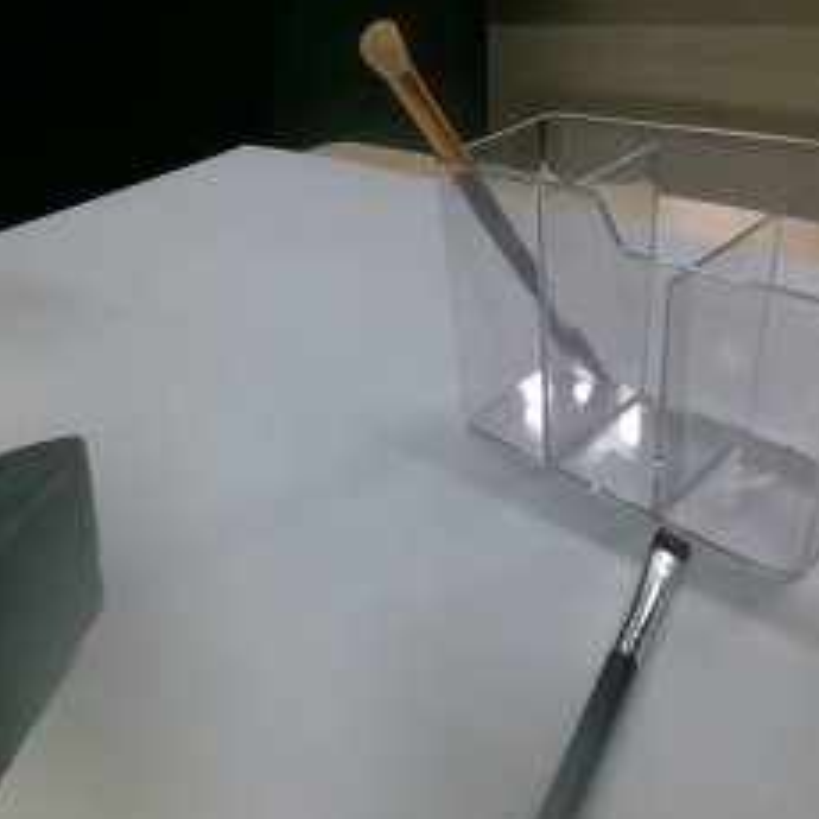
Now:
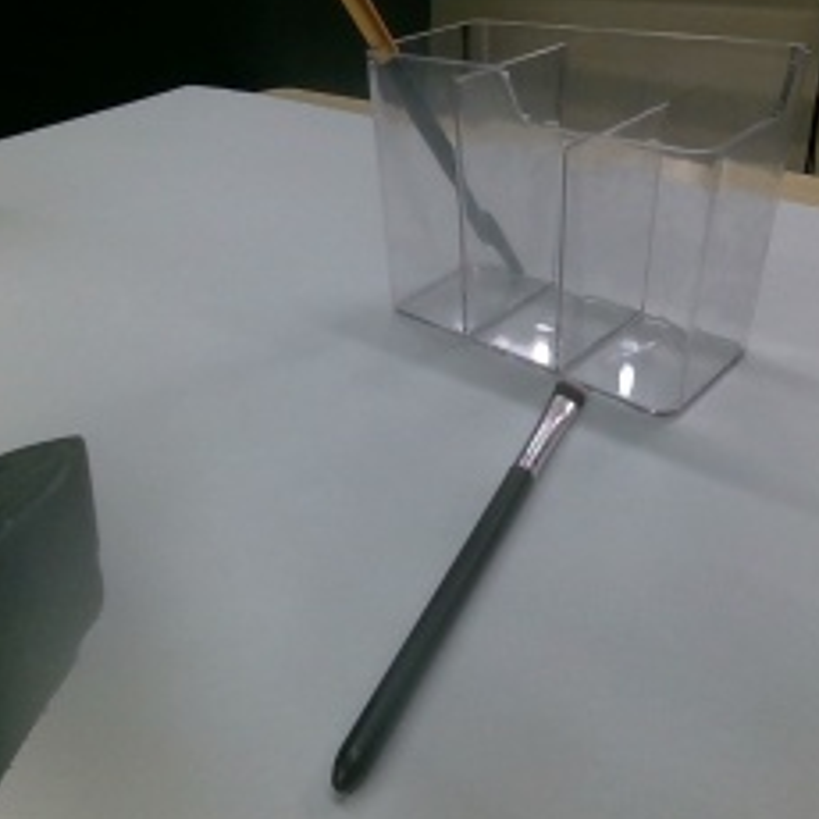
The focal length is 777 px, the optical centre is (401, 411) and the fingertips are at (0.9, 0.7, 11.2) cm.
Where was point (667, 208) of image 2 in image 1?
[795, 356]
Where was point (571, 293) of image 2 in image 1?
[671, 416]
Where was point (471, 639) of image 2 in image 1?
out of view
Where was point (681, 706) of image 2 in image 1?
out of view
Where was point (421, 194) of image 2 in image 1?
[496, 296]
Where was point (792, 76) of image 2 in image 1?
out of view
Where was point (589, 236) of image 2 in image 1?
[696, 377]
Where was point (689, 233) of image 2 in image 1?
out of view
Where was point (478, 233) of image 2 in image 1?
[564, 350]
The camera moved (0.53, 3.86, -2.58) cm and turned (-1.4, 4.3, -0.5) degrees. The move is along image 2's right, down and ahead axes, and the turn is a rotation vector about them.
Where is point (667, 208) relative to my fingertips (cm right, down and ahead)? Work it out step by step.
Same point in image 1: (795, 356)
Lens distortion: small
Without the rotation = (795, 356) rotated by (1.4, -4.3, 0.5) degrees = (725, 342)
Disparity in y = 342 - 208 = 134 px
Pixels from centre = 342 - 411 = -69 px
Depth = (focal length × move down - pixels from centre × move ahead) / disparity = (777 × 3.86 - (-69) × (-2.58)) / 134 = (2999.22 - 178.02) / 134 = 2821.2 / 134 = 21.1 cm
Right of the camera = (x - centre x) × depth / focal length = (667 - 401) × 21.1 / 777 = 7.2 cm
Down from the camera = (y - centre y) × depth / focal length = (208 - 411) × 21.1 / 777 = -5.5 cm
Offset = (right, down, depth) - fingertips = (7.2, -5.5, 21.1) - (0.9, 0.7, 11.2) = (6.3, -6.2, 9.9) cm
Between the fingers? no
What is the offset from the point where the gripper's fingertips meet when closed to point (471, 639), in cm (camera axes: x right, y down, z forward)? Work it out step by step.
Same point in image 1: out of view, so can't triangulate
Estimated depth ≈ 18.0 cm
Right of the camera = (x - centre x) × depth / focal length = (471 - 401) × 18.0 / 777 = 1.6 cm
Down from the camera = (y - centre y) × depth / focal length = (639 - 411) × 18.0 / 777 = 5.3 cm
Offset = (right, down, depth) - fingertips = (1.6, 5.3, 18.0) - (0.9, 0.7, 11.2) = (0.7, 4.6, 6.8) cm
Between the fingers? no
